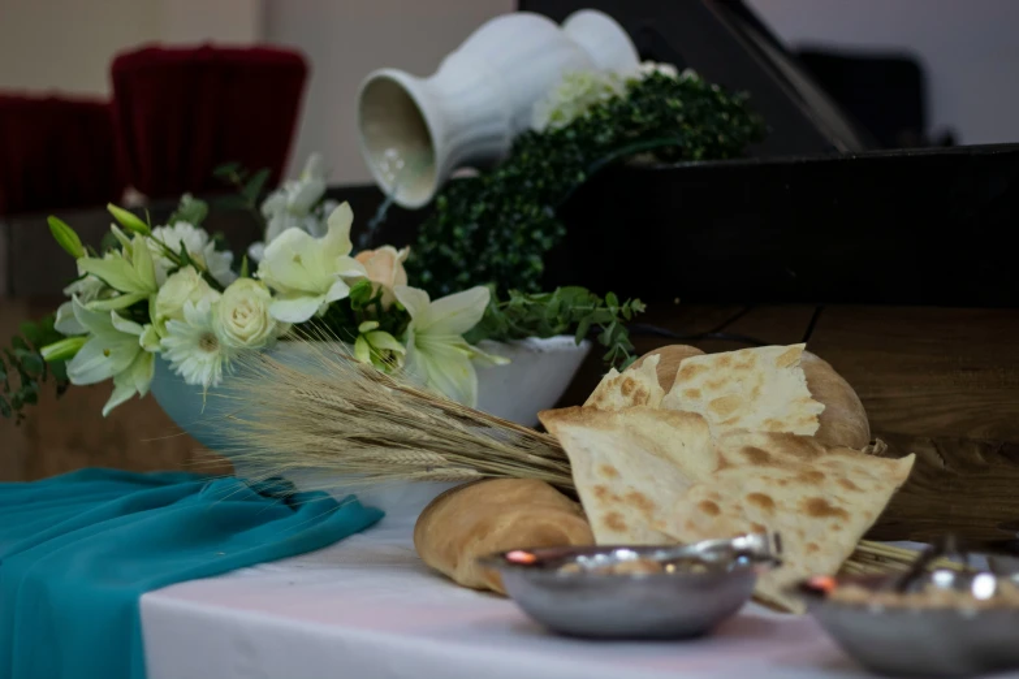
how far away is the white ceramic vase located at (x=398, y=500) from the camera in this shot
Its depth is about 5.2 feet.

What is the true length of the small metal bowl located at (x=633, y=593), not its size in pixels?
Somewhere around 0.5 feet.

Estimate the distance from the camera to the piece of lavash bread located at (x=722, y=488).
Roughly 4.1 feet.

